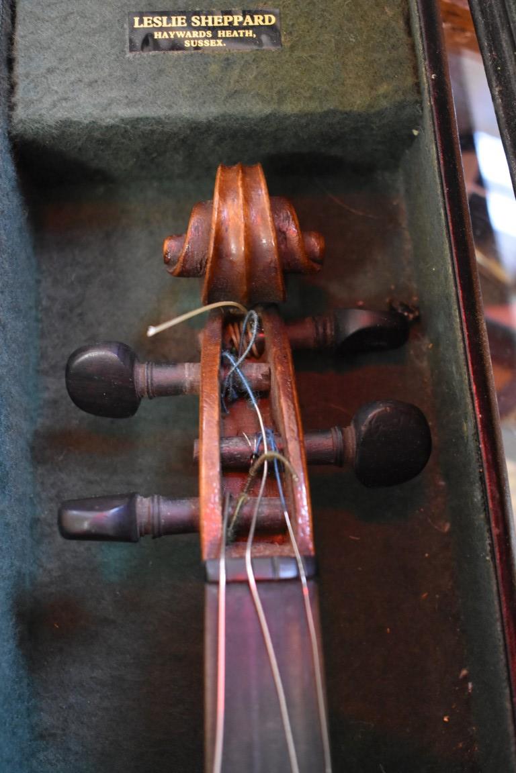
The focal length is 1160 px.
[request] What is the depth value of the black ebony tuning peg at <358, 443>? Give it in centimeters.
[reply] About 28.5cm
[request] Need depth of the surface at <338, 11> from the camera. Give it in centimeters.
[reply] About 32.3cm
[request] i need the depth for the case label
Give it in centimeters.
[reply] About 32.1cm
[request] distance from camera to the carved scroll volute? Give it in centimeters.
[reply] About 28.3cm
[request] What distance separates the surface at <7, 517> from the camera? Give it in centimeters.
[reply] About 30.3cm
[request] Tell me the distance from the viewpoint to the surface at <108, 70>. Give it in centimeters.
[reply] About 31.9cm
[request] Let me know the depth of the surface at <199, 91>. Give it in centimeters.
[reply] About 31.7cm
